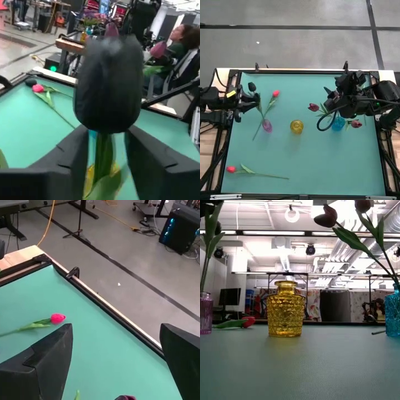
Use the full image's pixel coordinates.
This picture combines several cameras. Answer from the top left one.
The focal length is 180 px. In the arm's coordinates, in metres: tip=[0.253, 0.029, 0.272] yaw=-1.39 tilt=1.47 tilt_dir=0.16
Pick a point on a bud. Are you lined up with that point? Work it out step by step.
Bud: at (107, 83)
Going straight down, the gripper lands at: (108, 132)
Offset right in the picture ≈ -0.010 m
Offset up in the picture ≈ -0.006 m, after correcting for the viewing angle (in raw pixels, the point is above the landing spot)
Picture right, in the arm's axes = (cos(yaw), sin(yaw)) = (cos(-1.39), sin(-1.39)) = (0.180, -0.984)
Picture up, in the arm's axes = (-sin(yaw), cos(yaw)) = (0.984, 0.180)
Move = offset right × picture right + offset up × picture up = -0.010 × (0.180, -0.984) + (-0.006) × (0.984, 0.180) = (-0.008, 0.009) m
Target = tip + move = (0.253, 0.029) + (-0.008, 0.009) = (0.245, 0.038) m
Length of the move = √((-0.008)² + 0.009²) = 0.012 m
Lined up (within 0.02 m)? 0.012 < 0.02, so yes
